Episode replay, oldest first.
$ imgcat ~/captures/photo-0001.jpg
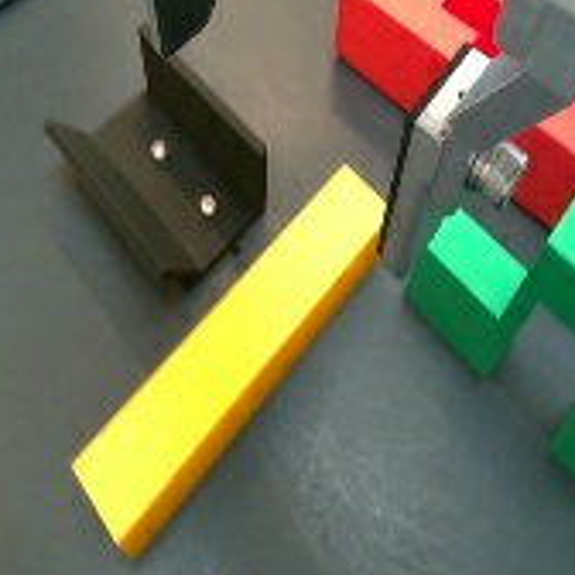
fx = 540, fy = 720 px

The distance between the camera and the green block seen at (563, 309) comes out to 9.8 inches.
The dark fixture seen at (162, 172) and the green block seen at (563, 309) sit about 9.7 inches from each other.
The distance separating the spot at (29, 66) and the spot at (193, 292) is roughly 8.2 inches.
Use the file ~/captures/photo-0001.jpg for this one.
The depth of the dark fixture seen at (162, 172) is 14.1 inches.
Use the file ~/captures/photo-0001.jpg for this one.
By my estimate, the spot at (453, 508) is 11.6 inches from the camera.
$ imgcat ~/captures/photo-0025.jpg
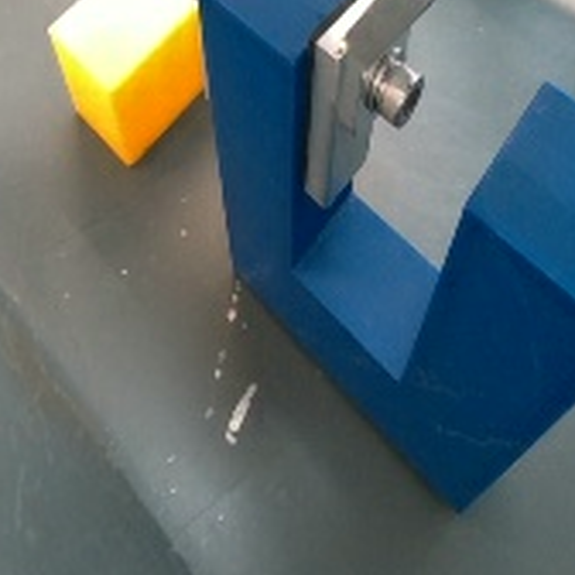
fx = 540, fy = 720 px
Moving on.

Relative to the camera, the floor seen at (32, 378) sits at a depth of 6.8 inches.
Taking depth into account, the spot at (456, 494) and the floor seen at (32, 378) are 5.5 inches apart.
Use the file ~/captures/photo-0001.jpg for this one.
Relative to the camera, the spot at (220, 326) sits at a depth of 11.2 inches.
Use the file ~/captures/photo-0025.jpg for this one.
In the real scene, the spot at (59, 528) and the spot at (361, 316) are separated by 3.8 inches, point to point.
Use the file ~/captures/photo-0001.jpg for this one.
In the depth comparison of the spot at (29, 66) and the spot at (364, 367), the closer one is the spot at (364, 367).
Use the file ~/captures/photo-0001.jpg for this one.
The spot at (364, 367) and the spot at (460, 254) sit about 2.9 inches from each other.
